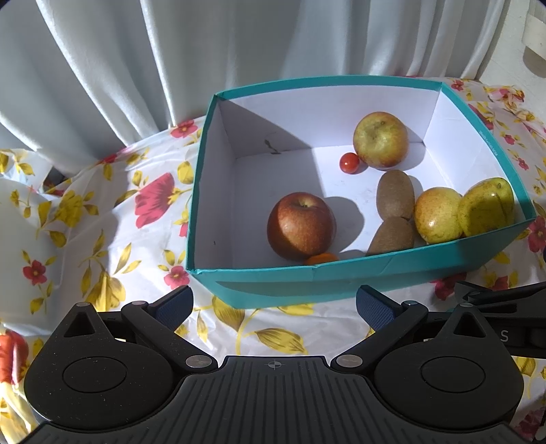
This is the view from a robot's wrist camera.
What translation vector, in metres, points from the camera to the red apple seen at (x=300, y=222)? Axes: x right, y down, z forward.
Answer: 0.023, -0.003, 0.217
